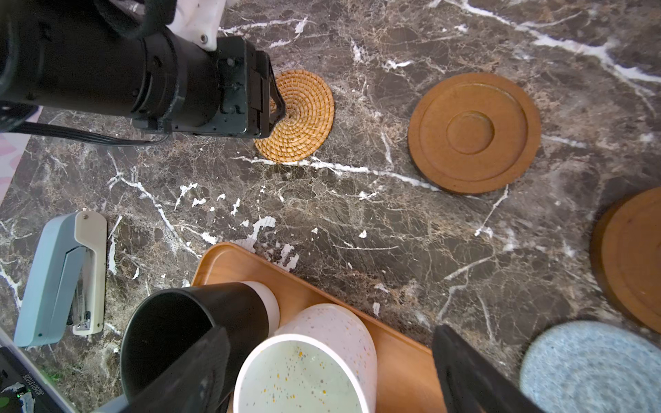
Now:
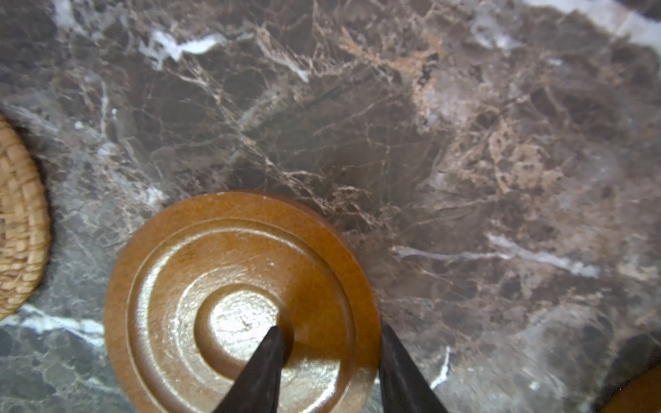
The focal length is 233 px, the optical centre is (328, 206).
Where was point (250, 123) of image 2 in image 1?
[420, 87]
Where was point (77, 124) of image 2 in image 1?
[353, 90]
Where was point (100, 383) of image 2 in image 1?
[336, 192]
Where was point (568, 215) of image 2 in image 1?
[565, 120]
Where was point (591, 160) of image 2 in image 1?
[573, 98]
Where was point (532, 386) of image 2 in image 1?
[556, 202]
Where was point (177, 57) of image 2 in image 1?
[395, 67]
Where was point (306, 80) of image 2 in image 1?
[444, 73]
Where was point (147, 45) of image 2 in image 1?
[384, 64]
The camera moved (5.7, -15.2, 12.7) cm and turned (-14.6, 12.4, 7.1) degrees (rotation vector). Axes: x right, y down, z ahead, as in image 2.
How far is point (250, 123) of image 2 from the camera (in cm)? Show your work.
In image 1: (420, 87)
Lens distortion: small, but non-square pixels can throw off triangulation
Estimated depth ≈ 9.0 cm
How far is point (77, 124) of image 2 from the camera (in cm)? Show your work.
In image 1: (353, 90)
Lens distortion: small, but non-square pixels can throw off triangulation
Estimated depth ≈ 9.3 cm
